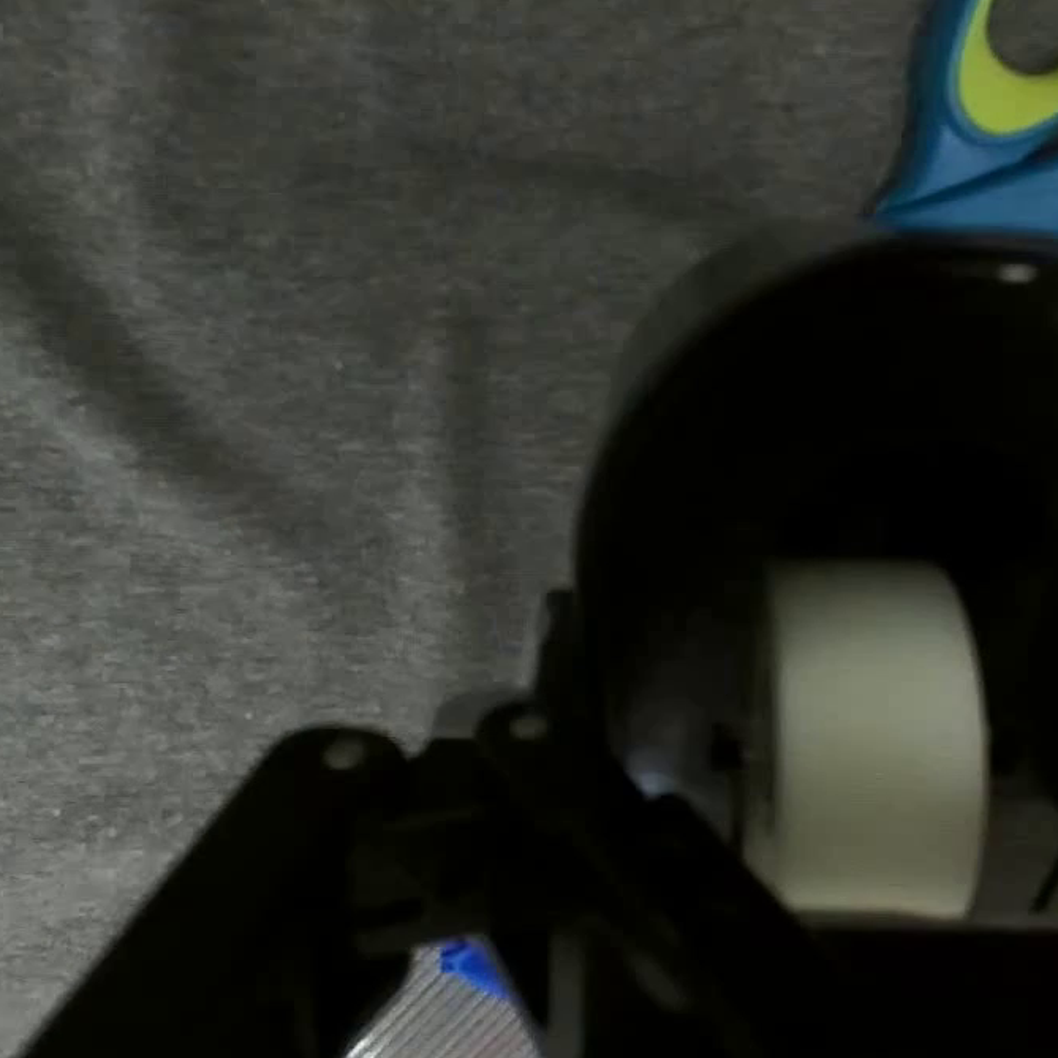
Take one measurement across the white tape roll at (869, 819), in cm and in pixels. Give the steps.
Real size ≈ 2.1 cm
Edges: (770, 730), (986, 750)
Size in pixels = √((986 − 770)² + (750 − 730)²) = 217 px
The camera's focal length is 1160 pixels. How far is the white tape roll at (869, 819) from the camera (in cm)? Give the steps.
Depth = focal length × real size / size in pixels = 1160 × 2.1 / 217 = 11.2 cm
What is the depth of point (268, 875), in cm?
9.7
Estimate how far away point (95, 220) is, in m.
0.20
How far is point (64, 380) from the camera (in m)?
0.21
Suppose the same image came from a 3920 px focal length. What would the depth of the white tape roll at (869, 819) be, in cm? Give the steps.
Depth = focal length × real size / size in pixels = 3920 × 2.1 / 217 = 37.9 cm
